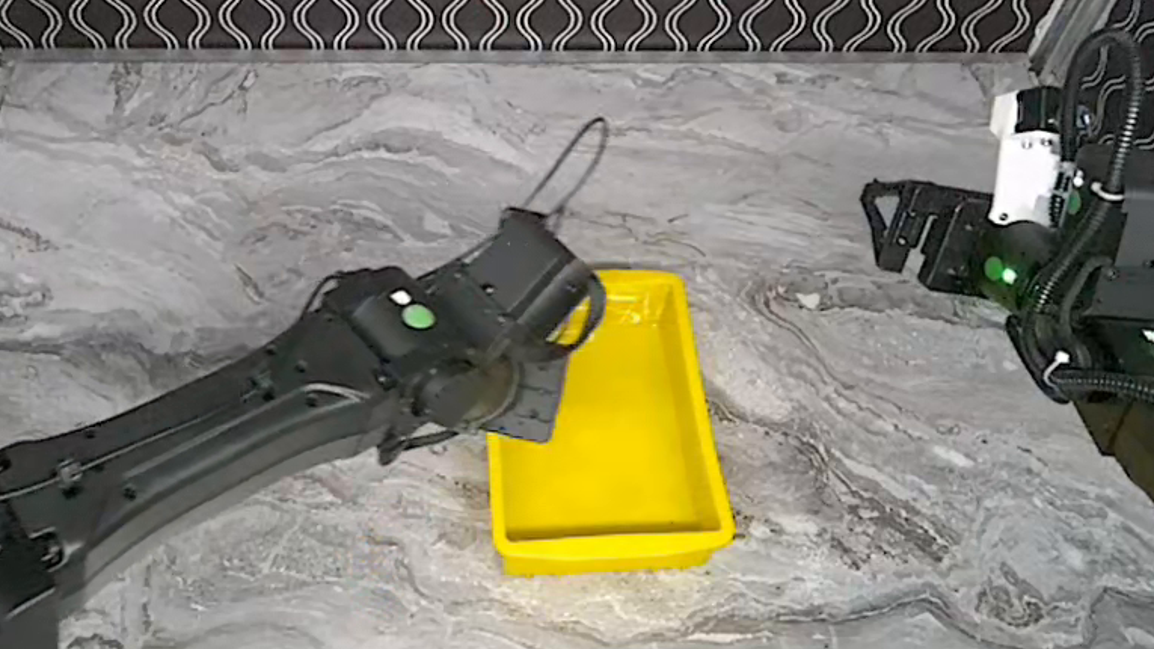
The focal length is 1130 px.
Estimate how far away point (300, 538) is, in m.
0.898
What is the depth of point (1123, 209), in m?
0.614
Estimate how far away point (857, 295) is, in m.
1.040
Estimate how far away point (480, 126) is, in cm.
117.0
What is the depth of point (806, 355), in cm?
100.5
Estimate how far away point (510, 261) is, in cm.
62.7
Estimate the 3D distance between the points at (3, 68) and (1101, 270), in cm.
107.1
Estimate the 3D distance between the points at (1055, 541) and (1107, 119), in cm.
50.2
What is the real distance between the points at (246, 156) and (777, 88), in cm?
56.8
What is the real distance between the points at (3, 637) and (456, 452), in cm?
55.9
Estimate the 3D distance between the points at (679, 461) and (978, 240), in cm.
30.9
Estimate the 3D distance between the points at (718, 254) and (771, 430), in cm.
18.5
